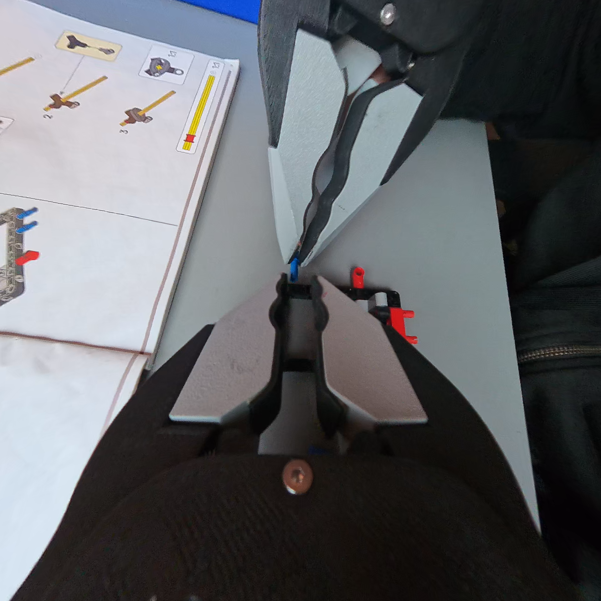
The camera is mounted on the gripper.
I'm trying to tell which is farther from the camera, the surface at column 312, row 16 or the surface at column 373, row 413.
the surface at column 312, row 16
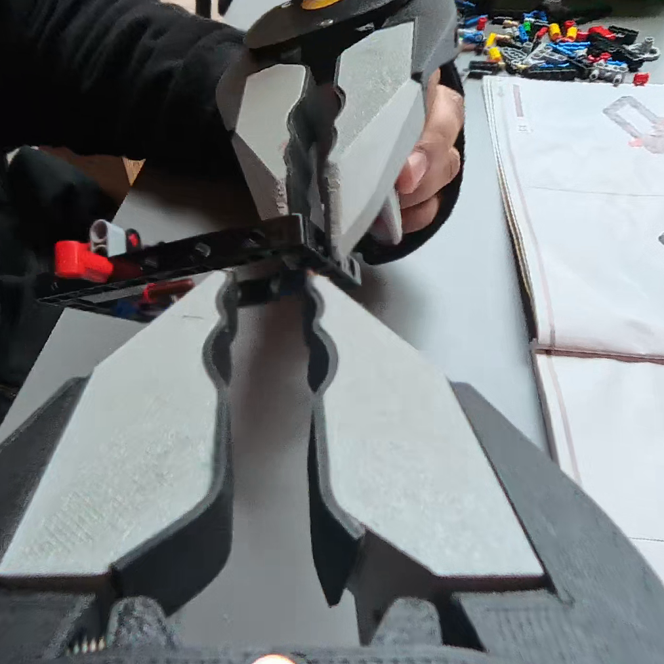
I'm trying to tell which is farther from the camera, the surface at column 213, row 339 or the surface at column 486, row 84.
the surface at column 486, row 84
